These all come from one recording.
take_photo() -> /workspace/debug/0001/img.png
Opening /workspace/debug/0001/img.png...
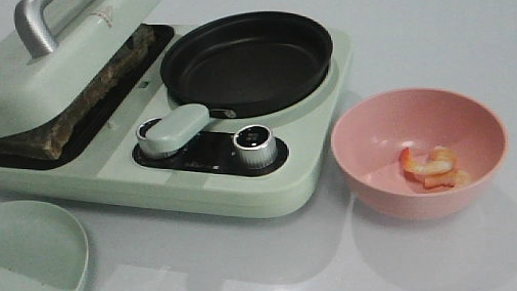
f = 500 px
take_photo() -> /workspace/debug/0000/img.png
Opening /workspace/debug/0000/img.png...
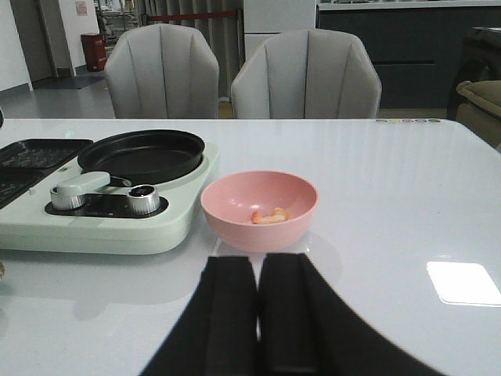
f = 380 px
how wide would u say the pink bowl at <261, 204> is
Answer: 11.3 centimeters
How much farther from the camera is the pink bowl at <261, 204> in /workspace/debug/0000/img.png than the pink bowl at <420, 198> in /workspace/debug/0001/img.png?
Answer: 13.3 centimeters
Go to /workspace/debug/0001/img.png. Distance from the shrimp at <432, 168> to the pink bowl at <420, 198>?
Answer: 6.8 centimeters
